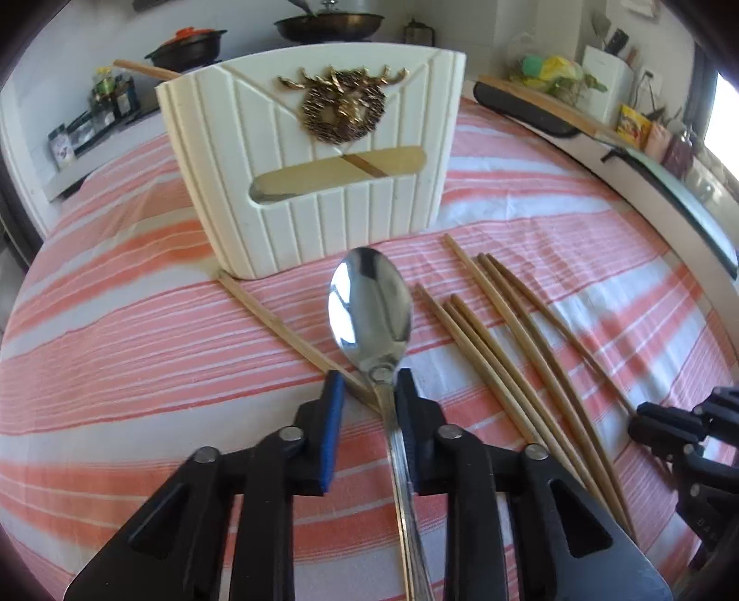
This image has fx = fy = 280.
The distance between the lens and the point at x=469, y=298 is 16.0cm.
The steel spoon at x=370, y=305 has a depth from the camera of 12.5cm.
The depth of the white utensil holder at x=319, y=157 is 12.1cm.
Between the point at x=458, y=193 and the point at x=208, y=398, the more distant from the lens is the point at x=458, y=193.
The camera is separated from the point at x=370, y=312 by 12.5cm.
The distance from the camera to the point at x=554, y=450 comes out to 10.4cm.
